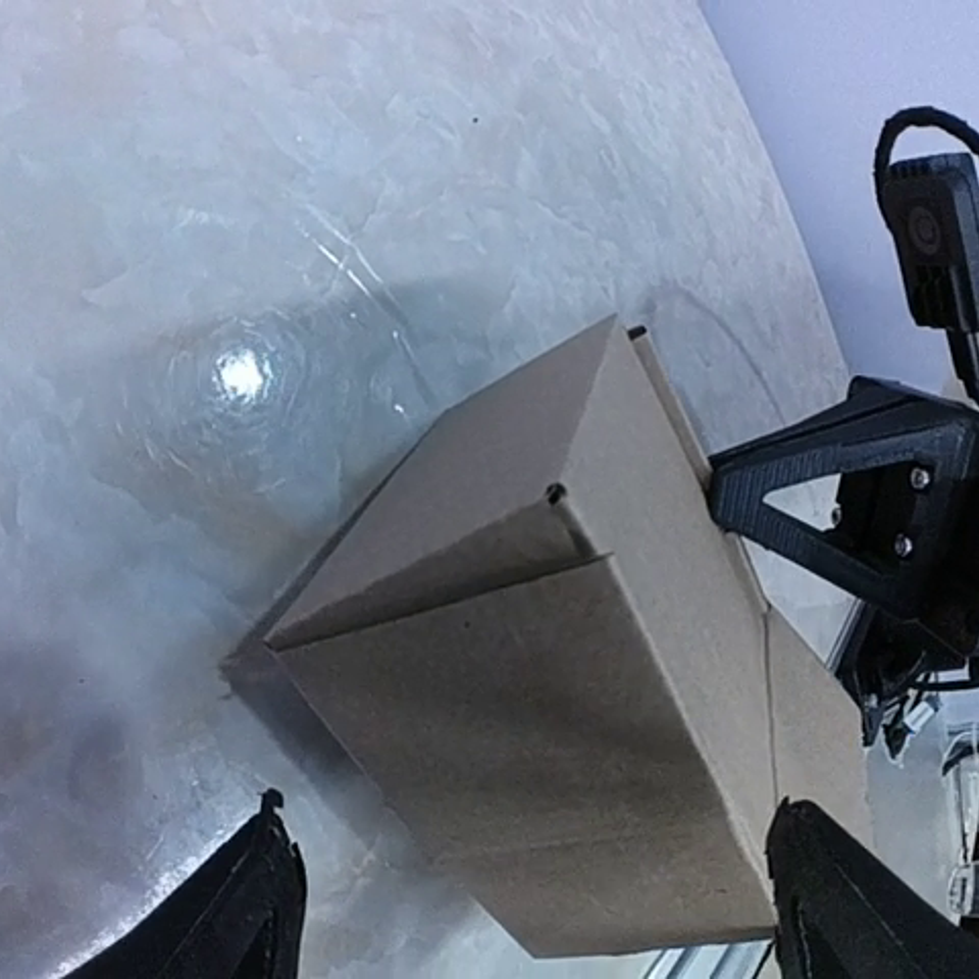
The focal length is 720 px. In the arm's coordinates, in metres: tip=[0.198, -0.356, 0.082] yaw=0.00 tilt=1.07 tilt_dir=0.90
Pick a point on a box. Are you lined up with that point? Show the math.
Box: pixel (559, 672)
Going straight down, the gripper lands at: (273, 796)
Error right in the image ≈ 0.000 m
Error up in the image ≈ 0.025 m
Image right, in the arm's axes = (cos(yaw), sin(yaw)) = (cos(0.00), sin(0.00)) = (1.000, 0.000)
Image up, in the arm's axes = (-sin(yaw), cos(yaw)) = (0.000, 1.000)
Move = error right × image right + error up × image up = 0.000 × (1.000, 0.000) + 0.025 × (0.000, 1.000) = (0.000, 0.025) m
New position = tip + move = (0.198, -0.356) + (0.000, 0.025) = (0.198, -0.331) m
Length of the move = √(0.000² + 0.025²) = 0.025 m
Lined up (within 0.02 m)? 0.025 ≥ 0.02, so no
